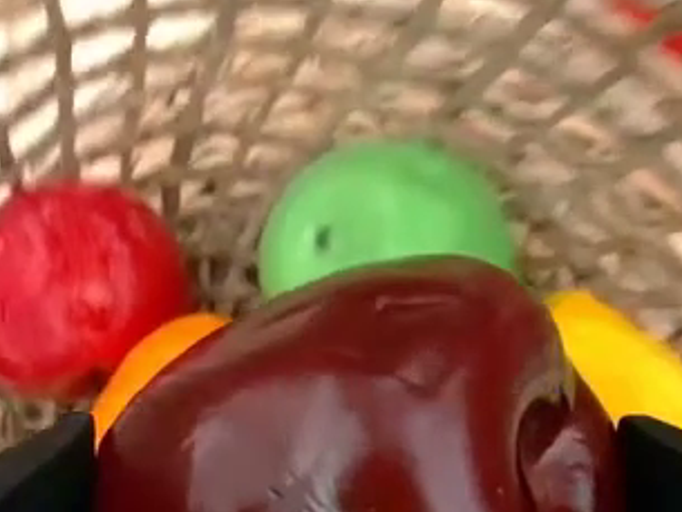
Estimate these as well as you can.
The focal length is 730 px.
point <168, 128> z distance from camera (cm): 27.4
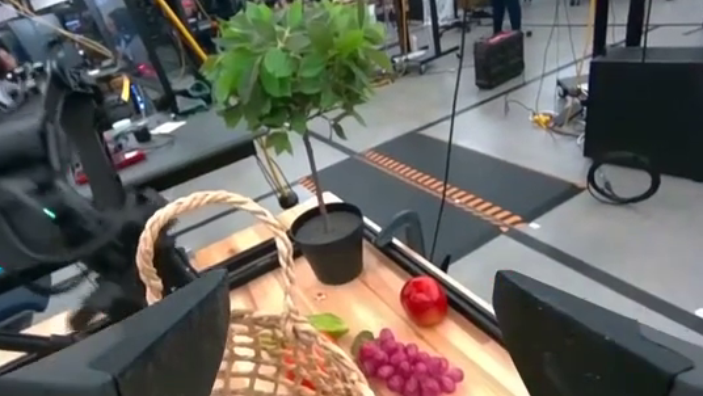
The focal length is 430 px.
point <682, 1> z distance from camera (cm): 496.2
